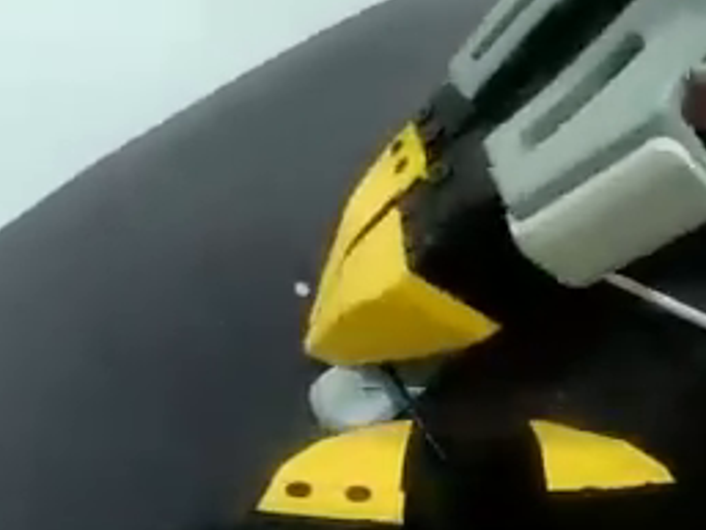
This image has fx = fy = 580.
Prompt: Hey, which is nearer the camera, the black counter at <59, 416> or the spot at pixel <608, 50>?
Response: the spot at pixel <608, 50>

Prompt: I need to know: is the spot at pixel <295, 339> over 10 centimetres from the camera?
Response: yes

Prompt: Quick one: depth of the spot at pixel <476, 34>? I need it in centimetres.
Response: 12.8 centimetres

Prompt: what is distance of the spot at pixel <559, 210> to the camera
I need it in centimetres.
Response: 8.3 centimetres

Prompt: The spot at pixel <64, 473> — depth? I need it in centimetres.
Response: 15.2 centimetres

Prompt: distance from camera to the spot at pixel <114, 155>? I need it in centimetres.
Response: 36.9 centimetres

